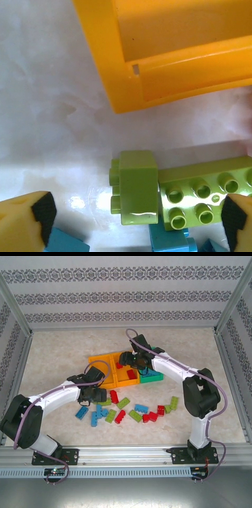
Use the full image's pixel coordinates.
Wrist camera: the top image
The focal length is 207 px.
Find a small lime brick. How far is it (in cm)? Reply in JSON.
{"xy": [137, 186], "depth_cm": 10.4}
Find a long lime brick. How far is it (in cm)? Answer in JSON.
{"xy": [213, 191], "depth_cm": 11.9}
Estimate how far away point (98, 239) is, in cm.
14.1
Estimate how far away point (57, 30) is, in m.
0.119
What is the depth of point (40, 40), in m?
0.119
